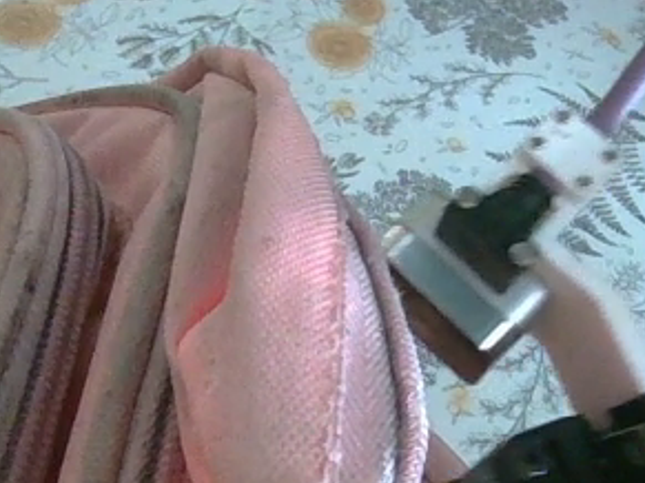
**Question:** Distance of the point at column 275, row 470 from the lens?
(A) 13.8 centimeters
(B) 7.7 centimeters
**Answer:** B

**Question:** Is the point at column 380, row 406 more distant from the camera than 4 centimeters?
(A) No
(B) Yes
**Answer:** B

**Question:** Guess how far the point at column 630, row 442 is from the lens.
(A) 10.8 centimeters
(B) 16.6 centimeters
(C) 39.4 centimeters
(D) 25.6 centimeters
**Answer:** B

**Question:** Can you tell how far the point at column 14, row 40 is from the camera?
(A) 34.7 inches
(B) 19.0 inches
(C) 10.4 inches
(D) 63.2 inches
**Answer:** B

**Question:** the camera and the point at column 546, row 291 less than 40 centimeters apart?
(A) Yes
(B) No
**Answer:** A

